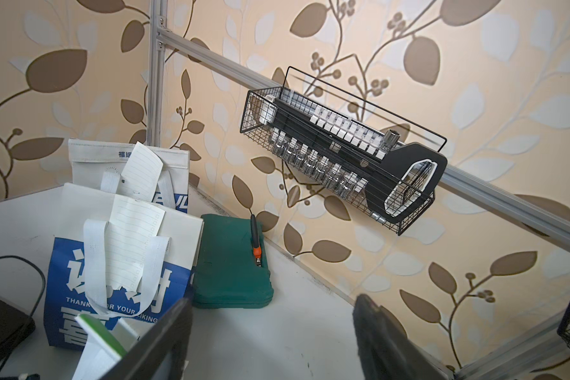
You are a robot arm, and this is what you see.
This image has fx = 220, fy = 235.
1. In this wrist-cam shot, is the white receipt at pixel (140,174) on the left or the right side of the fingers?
left
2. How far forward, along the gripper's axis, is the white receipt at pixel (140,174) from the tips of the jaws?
12.4 inches
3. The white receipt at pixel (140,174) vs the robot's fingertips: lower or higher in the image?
higher
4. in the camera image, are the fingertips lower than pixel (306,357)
no
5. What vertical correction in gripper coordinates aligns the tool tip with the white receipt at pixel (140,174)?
down by 2.9 inches
